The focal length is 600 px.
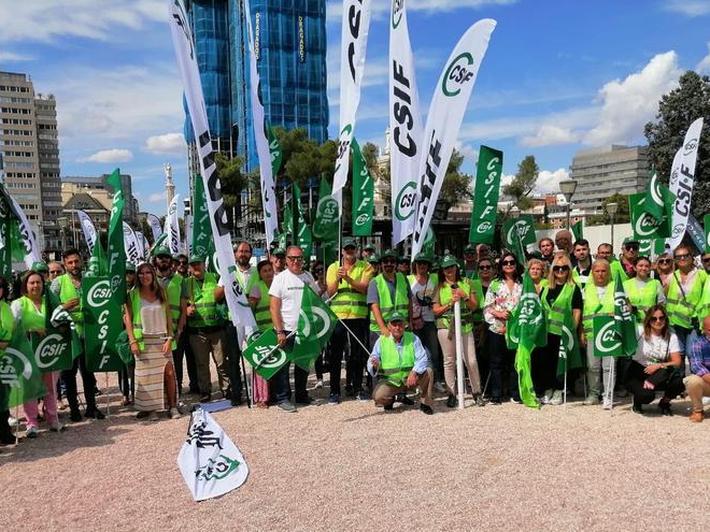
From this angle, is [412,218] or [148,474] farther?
[412,218]

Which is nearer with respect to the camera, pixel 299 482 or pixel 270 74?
pixel 299 482

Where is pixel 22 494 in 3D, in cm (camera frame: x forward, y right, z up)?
(485, -277, -190)

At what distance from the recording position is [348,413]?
7201mm

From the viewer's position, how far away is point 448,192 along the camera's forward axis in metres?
37.2

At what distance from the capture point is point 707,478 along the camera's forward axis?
491cm

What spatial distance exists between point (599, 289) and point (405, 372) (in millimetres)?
2482

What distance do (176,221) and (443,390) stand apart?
10.9 m

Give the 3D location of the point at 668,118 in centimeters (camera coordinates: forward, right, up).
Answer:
(3270, 1686, 794)

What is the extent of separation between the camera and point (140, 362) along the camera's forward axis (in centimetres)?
701

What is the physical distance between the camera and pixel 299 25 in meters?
57.4

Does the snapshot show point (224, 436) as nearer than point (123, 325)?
Yes

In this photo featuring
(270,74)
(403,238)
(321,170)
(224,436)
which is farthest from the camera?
(270,74)

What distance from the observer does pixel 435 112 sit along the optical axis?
733cm

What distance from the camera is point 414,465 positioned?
17.4 feet

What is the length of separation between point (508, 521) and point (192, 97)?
17.9ft

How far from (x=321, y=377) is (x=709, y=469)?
5214 mm

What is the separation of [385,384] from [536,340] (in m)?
1.86

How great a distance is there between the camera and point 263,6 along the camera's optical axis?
55.1 m

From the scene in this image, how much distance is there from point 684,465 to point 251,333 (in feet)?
15.3

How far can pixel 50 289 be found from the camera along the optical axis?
22.4 feet

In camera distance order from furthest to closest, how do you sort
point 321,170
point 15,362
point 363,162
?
point 321,170
point 363,162
point 15,362

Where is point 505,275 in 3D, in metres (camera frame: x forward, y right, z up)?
(7.59, 1.89, -0.12)
